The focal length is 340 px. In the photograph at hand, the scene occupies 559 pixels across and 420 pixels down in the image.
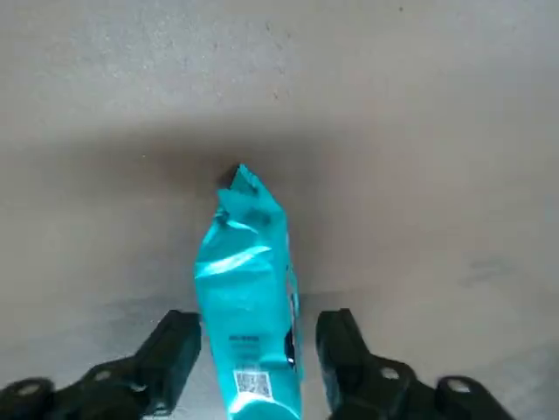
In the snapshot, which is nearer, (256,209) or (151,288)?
(256,209)

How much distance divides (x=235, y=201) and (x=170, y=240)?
5.2 centimetres

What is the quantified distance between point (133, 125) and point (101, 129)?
1.3 cm

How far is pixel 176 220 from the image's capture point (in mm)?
157

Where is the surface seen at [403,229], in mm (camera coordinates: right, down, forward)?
(67, 9, 187)

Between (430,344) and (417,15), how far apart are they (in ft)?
0.62

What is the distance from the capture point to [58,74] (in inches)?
5.16

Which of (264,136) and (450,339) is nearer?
(264,136)

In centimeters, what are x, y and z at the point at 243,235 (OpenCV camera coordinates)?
(-1.4, 0.8, 11.9)

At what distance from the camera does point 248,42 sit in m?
0.14

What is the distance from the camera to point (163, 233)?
6.21 inches

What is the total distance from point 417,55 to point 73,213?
0.571ft

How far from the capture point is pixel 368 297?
0.19 metres

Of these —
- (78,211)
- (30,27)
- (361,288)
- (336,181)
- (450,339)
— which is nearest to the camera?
(30,27)

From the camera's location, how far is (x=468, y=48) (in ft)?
0.54

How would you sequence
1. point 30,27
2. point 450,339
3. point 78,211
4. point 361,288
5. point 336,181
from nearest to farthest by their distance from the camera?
point 30,27, point 78,211, point 336,181, point 361,288, point 450,339

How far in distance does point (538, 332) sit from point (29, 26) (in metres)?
0.33

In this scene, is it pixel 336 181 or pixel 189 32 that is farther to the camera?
pixel 336 181

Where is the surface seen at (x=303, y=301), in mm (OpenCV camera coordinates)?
(12, 48, 185)

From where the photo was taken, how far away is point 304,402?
0.21 metres

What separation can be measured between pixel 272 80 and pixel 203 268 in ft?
0.28

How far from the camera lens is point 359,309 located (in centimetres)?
19.5

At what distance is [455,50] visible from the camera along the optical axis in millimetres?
164
